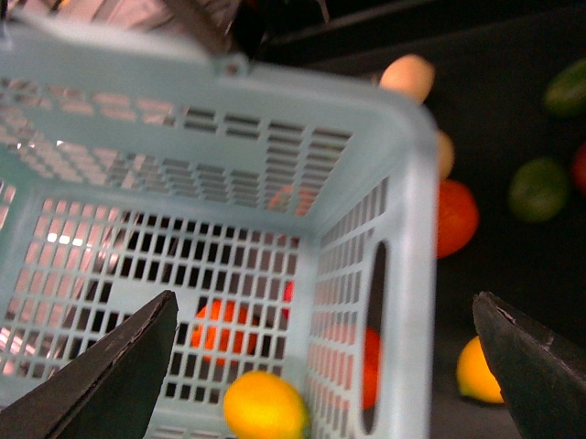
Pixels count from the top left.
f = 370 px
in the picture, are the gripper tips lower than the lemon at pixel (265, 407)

no

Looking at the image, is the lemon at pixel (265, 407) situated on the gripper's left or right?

left

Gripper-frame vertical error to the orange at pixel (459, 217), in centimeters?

down by 13.0 centimeters

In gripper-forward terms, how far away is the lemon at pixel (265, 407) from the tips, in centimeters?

10.3 centimeters

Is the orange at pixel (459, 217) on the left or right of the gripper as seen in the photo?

right

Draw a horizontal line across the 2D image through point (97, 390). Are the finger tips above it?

yes

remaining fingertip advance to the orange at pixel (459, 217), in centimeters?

28.6 centimeters

